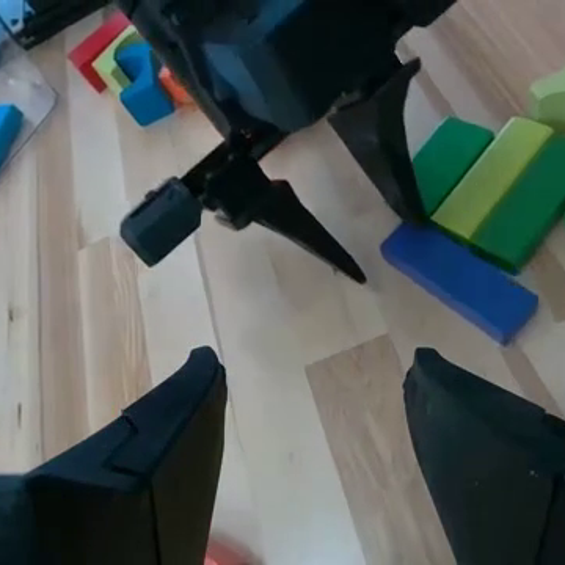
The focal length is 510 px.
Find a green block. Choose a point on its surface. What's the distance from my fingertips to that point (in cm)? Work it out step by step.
Where the fingertips would meet: at (314, 376), depth ≈ 11.0 cm
Green block: at (524, 214), depth ≈ 24.3 cm
Ahead = object depth - fingertip depth = 24.3 - 11.0 = 13.3 cm
Right of the fingertips ≈ 11.4 cm
Down from the fingertips ≈ -5.4 cm
Distance = √(ahead² + right² + down²) = √(13.3² + 11.4² + (-5.4)²) = 18.3 cm
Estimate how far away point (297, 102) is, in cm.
16.0
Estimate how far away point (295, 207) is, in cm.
23.5
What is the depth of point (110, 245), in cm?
35.4
